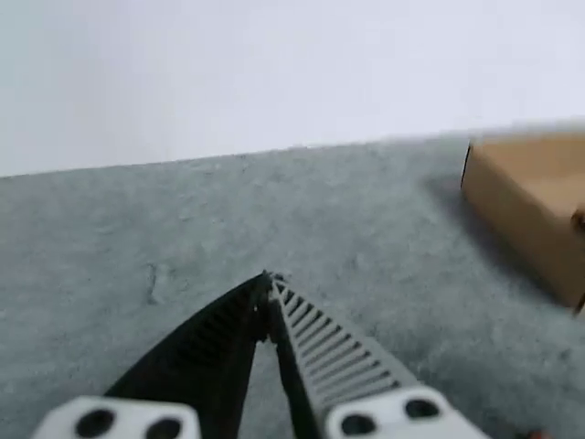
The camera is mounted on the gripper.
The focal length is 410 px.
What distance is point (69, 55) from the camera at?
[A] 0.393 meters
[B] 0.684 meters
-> [A] 0.393 meters
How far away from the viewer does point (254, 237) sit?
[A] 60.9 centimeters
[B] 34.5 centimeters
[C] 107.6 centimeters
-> [B] 34.5 centimeters
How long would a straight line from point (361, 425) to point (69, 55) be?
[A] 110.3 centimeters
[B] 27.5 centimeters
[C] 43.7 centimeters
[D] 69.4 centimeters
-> [C] 43.7 centimeters
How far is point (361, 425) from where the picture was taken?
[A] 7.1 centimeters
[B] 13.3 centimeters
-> [A] 7.1 centimeters
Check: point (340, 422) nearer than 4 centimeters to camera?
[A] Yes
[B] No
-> [B] No
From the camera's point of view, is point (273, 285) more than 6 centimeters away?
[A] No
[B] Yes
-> [B] Yes
